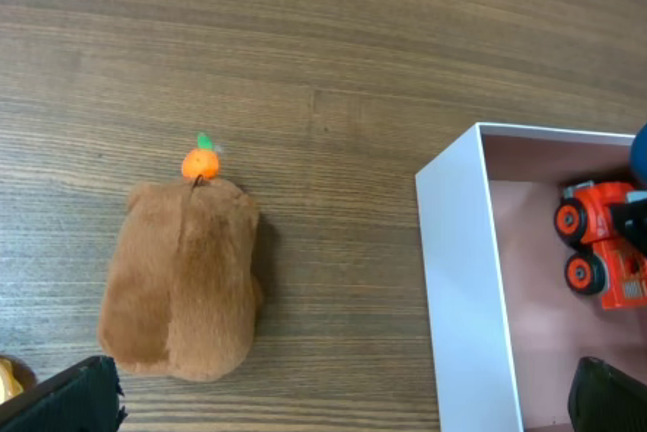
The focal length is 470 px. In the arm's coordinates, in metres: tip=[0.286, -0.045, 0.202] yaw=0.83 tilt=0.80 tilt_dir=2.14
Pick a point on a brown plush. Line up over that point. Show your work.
Brown plush: pixel (182, 297)
Spot straight below the gripper: (255, 368)
Offset right in the picture ≈ -0.042 m
Offset up in the picture ≈ 0.031 m
Picture right, in the arm's axes = (cos(yaw), sin(yaw)) = (cos(0.83), sin(0.83)) = (0.675, 0.738)
Picture up, in the arm's axes = (-sin(yaw), cos(yaw)) = (-0.738, 0.675)
Move = offset right × picture right + offset up × picture up = -0.042 × (0.675, 0.738) + 0.031 × (-0.738, 0.675) = (-0.051, -0.010) m
New position = tip + move = (0.286, -0.045) + (-0.051, -0.010) = (0.235, -0.055) m
Distance to move = √((-0.051)² + (-0.010)²) = 0.052 m
Lined up already (within 0.02 m)? 0.052 ≥ 0.02, so no
